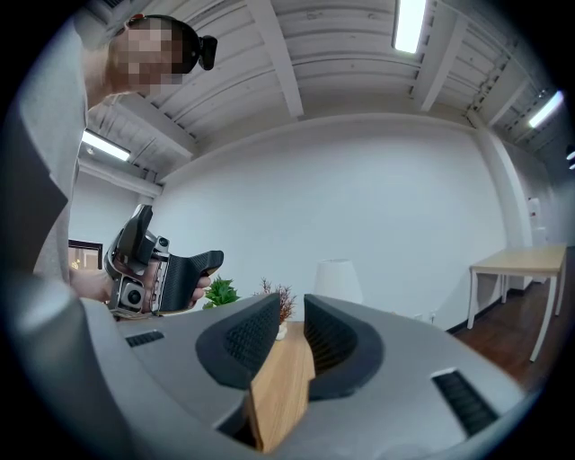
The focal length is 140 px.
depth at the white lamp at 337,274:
0.48 meters
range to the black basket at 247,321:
Not in frame
